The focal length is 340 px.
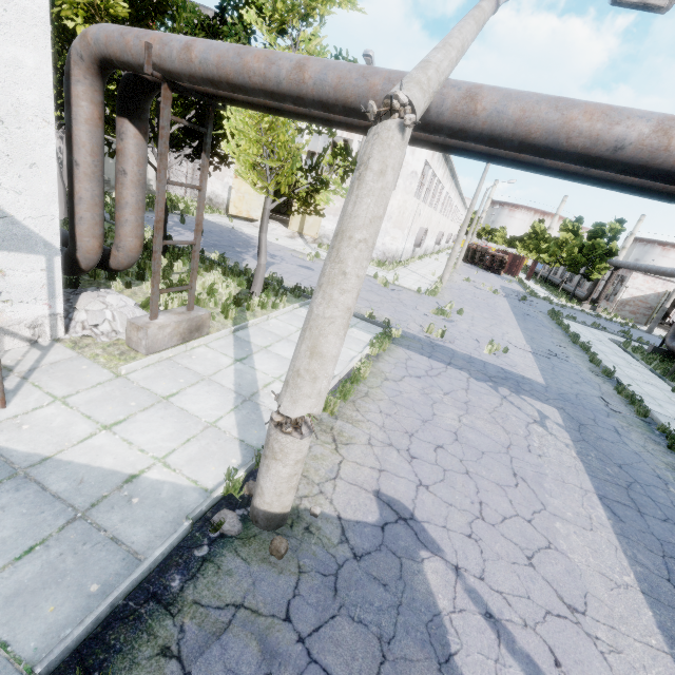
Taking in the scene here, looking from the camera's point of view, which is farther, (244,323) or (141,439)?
(244,323)

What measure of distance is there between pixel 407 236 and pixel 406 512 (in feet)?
88.6

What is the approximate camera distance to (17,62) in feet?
15.3

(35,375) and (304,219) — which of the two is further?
(304,219)

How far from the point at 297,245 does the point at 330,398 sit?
20234 mm

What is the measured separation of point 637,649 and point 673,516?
3873 mm

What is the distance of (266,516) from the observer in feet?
13.0

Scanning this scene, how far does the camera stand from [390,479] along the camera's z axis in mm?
5387

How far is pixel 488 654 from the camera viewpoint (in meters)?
3.46

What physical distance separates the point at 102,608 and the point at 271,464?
178cm

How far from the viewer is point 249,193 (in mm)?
27953

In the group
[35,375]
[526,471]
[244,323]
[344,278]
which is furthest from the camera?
[244,323]

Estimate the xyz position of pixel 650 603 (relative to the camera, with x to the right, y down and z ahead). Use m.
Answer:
(4.19, 3.57, 4.52)

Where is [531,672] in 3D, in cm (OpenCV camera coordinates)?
(196, 339, 342)

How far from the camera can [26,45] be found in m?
4.70

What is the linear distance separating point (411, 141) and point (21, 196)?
6087 mm

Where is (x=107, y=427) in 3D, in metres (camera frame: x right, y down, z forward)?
(-3.32, 1.30, 4.86)

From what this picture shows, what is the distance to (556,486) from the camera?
634 centimetres

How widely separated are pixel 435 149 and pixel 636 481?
8007 mm

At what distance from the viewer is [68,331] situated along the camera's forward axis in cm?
682

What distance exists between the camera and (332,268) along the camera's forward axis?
128 inches

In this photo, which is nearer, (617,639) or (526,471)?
(617,639)

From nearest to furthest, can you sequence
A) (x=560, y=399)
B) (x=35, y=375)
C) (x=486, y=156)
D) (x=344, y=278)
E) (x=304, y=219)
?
1. (x=344, y=278)
2. (x=486, y=156)
3. (x=35, y=375)
4. (x=560, y=399)
5. (x=304, y=219)
